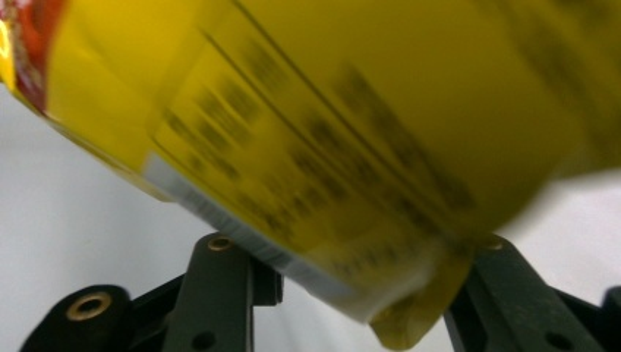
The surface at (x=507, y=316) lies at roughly 0.053 metres from the camera.
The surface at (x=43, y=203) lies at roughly 0.179 metres from the camera.
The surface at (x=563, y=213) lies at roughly 0.204 metres from the camera.
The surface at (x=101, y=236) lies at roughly 0.167 metres from the camera.
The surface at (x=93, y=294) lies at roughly 0.061 metres from the camera.
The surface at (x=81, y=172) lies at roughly 0.196 metres from the camera.
